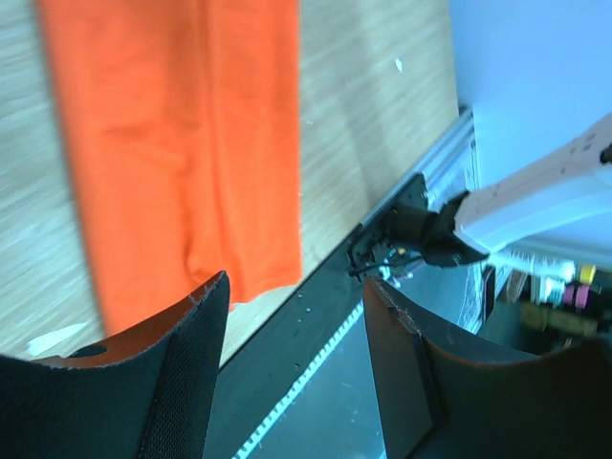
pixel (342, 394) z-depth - 56 cm
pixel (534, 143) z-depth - 66 cm
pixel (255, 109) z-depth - 34 cm
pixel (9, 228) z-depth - 24 cm
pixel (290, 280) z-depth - 43 cm
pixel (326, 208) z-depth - 46 cm
